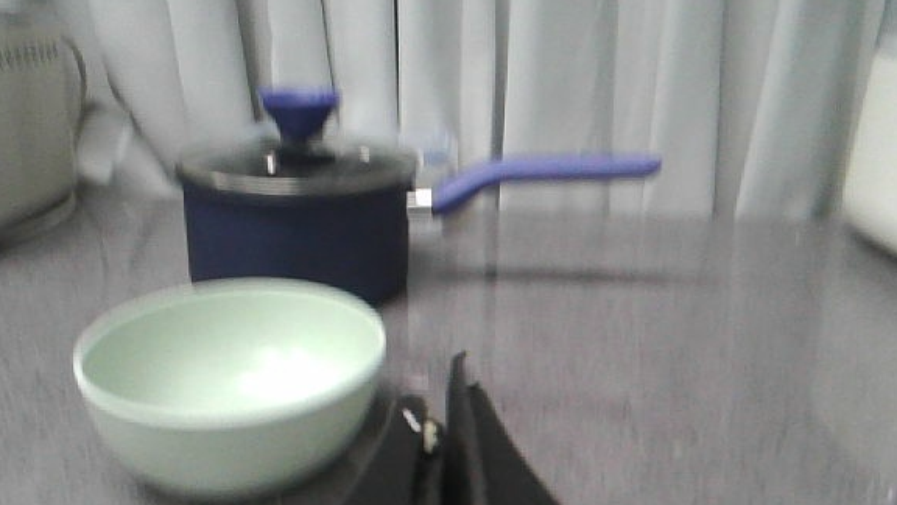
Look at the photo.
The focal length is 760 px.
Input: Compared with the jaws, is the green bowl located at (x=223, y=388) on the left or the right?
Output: Left.
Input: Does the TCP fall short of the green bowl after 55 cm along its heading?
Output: No.
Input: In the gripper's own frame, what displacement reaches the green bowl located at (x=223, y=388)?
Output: Left by 11.1 cm, then down by 14.1 cm, then forward by 24.9 cm.
